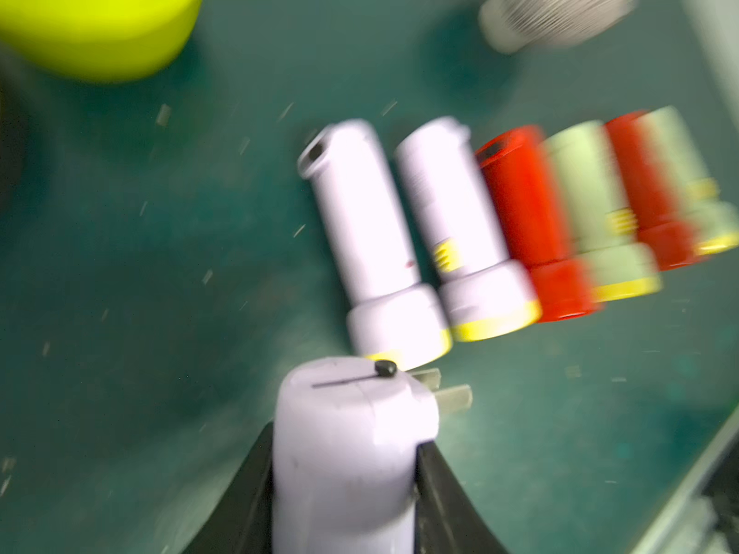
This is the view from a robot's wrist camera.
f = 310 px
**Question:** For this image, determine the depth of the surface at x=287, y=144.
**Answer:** 179 millimetres.

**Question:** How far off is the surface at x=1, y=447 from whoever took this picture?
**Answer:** 113 millimetres.

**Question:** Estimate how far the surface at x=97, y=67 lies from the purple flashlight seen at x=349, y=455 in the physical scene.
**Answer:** 175 millimetres.

